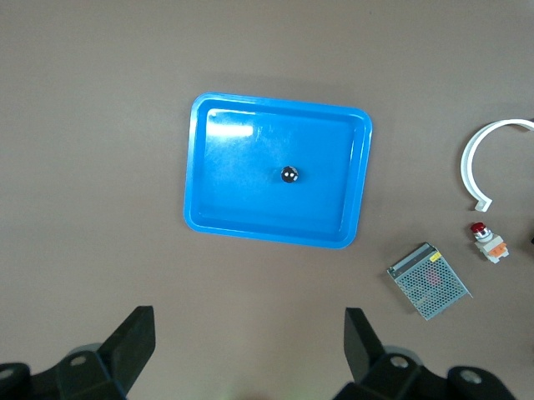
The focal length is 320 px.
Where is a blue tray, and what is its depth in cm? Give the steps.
Position in the image: (277, 167)
Edges: (188, 160), (363, 180)
Span in pixels = sqrt((363 - 188)^2 + (180 - 160)^2) = 176 px
Real span: about 33.0 cm
Distance = focal length * real span / span in pixels = 320 * 33.0 / 176 = 60.0 cm
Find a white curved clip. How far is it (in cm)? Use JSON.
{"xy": [465, 166], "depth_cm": 60.2}
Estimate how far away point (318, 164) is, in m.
0.628
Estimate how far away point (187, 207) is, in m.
0.623
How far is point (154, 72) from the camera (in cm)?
61.3
